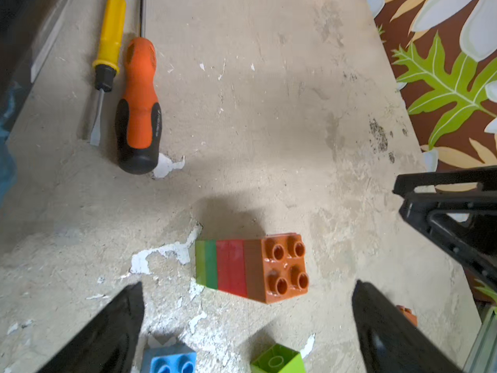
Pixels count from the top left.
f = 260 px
**Question:** Alignment to the orange-handled screwdriver seen at (138, 125), two components please: lateral and vertical. Give it in mm.
**Answer:** 82 mm to the left / 17 mm up

**Question:** If the end effector travels 60 mm straight along where it's pointed, does it stop short of the blue brick? Answer yes or no.
**Answer:** no

**Question:** fingers -> the yellow-handled screwdriver seen at (106, 63): lateral, vertical, depth (mm)?
**Answer:** 112 mm to the left / 52 mm up / 148 mm forward

**Question:** What's the along-axis gap between the gripper tips and the orange-handled screwdriver seen at (138, 125) (mm)?
**Answer:** about 114 mm

**Question:** how to center the jaws on the blue brick? left or right, up or down, how much
Give it in mm.
**Answer:** 54 mm to the left / 108 mm down

